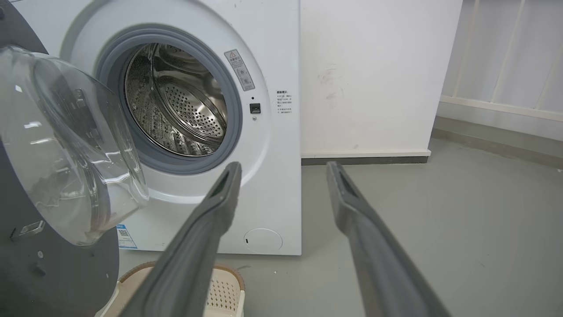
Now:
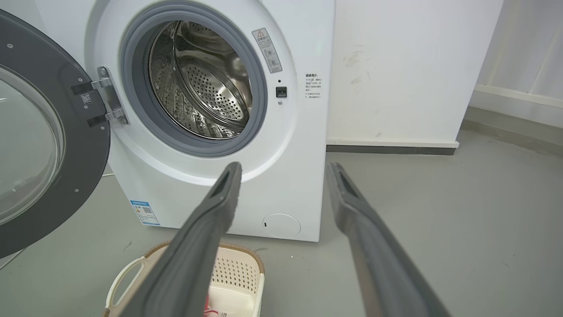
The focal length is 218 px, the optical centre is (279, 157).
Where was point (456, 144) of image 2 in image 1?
[429, 152]
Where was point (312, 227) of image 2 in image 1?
[293, 241]
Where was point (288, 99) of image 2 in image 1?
[262, 114]
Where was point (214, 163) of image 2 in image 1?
[193, 180]
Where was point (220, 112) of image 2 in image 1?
[199, 129]
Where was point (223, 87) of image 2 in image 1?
[202, 105]
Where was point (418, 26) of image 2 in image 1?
[384, 45]
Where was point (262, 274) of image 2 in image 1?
[242, 291]
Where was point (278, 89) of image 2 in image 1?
[252, 105]
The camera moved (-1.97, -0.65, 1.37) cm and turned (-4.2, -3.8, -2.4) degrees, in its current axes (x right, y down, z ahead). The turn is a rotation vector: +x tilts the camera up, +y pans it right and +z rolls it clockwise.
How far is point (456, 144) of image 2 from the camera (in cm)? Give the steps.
In image 1: (429, 152)
Lens distortion: too large to triangulate
Depth ≈ 102.9 cm
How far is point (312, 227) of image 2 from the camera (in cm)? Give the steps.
In image 1: (293, 241)
Lens distortion: small
Without the rotation = (293, 241) rotated by (4.2, 3.8, 2.4) degrees = (304, 224)
Shift in x = 304 - 312 = -8 px, too small to triangulate
Depth ≈ 63.2 cm
